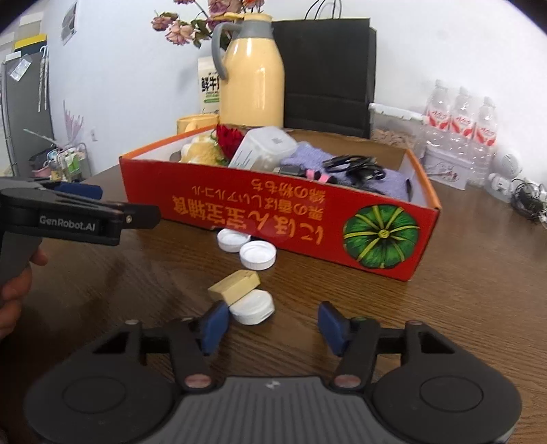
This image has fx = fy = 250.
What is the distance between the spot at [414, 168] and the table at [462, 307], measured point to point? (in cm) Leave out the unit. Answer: 16.8
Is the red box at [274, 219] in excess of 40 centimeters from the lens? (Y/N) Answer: N
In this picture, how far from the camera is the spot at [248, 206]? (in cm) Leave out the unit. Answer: 21.2
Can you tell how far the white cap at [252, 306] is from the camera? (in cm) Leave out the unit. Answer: 15.9
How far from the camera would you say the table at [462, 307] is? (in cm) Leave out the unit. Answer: 16.8
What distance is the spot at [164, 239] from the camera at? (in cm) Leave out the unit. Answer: 23.9
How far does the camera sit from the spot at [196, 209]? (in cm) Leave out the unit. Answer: 23.8
